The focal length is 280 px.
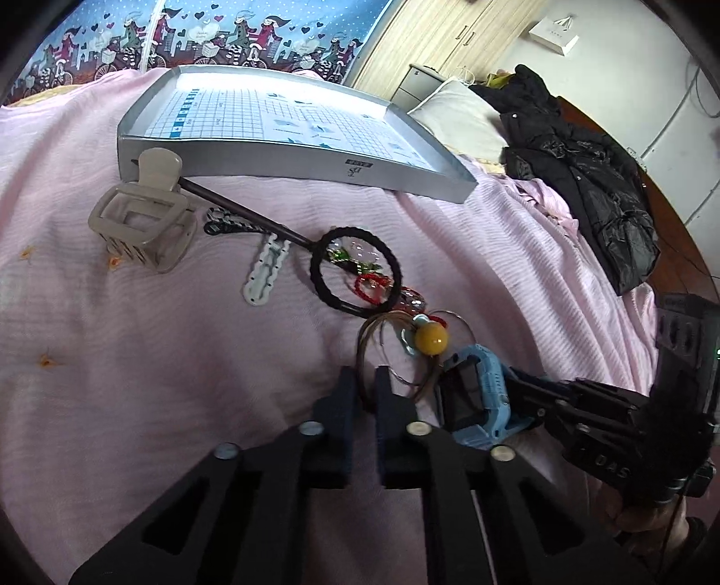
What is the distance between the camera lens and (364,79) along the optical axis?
0.891 metres

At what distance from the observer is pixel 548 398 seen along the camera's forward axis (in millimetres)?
117

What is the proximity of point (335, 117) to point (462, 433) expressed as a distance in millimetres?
364

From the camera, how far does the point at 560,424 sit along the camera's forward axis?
0.344ft

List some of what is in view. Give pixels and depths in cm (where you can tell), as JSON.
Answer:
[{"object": "yellow bead", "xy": [431, 339], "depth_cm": 14.5}, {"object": "pink bedspread", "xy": [135, 360], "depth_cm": 8.0}, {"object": "dark hair stick", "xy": [243, 212], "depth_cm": 14.0}, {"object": "grey tray", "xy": [293, 162], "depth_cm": 17.5}, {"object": "blue watch", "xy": [477, 387], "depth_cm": 12.4}, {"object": "thin brown bangle", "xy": [360, 351]}]

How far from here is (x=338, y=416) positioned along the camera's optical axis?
0.275ft

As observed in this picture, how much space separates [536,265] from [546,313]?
7.5cm

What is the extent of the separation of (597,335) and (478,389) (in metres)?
0.244

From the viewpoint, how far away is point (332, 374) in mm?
120

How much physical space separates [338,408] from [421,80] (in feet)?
4.182

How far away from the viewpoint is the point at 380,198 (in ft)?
0.752

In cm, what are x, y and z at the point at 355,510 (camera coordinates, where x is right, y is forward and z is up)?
(-0.2, 8.6, -8.1)

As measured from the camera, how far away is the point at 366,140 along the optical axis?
11.29 inches

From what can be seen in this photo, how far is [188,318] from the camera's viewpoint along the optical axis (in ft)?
0.339

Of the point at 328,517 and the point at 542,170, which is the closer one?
the point at 328,517

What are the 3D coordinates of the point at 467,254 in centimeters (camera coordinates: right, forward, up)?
(9.5, 23.3, 4.4)

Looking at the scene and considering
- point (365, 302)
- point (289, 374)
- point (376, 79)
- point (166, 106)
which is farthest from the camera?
point (376, 79)

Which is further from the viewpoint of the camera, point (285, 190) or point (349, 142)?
point (349, 142)
